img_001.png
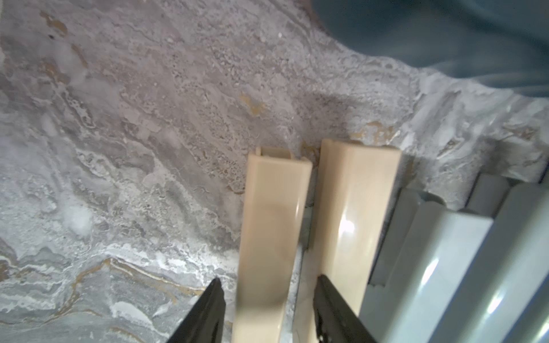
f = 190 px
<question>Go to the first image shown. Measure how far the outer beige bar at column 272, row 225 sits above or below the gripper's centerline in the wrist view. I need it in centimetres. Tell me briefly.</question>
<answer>3.1cm up.</answer>
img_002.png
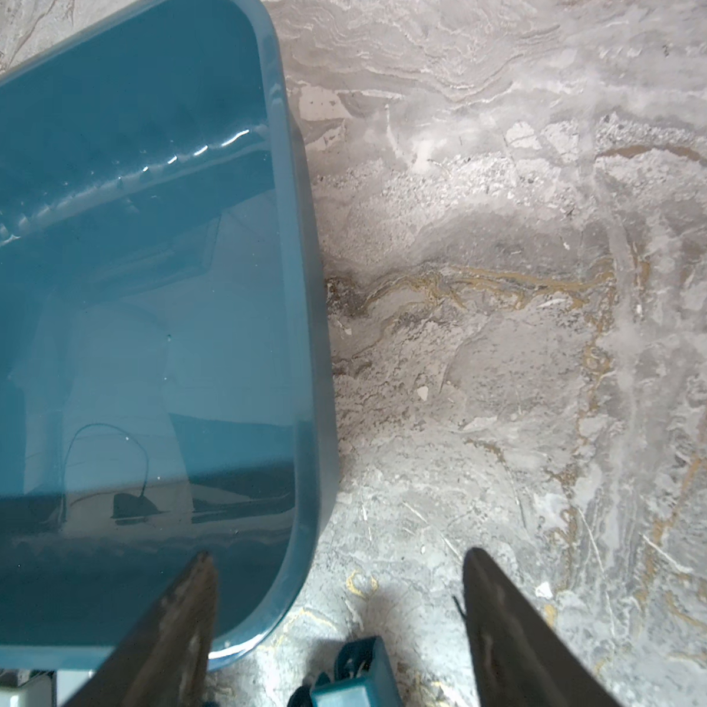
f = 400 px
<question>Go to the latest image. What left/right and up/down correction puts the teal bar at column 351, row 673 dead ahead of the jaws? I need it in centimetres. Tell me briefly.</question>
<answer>You'd go 0.3cm right and 9.4cm down.</answer>
